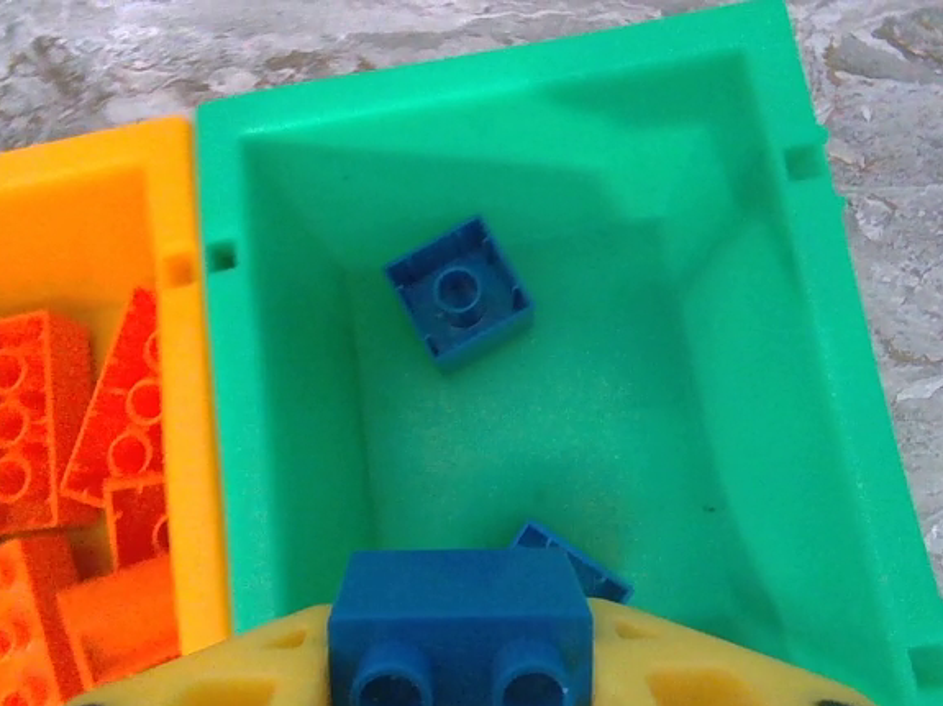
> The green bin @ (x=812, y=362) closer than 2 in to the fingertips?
No
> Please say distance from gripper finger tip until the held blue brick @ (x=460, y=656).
19 mm
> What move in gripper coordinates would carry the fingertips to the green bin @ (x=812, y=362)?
Right by 64 mm / up by 28 mm / forward by 36 mm
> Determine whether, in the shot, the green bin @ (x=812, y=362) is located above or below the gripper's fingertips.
Above
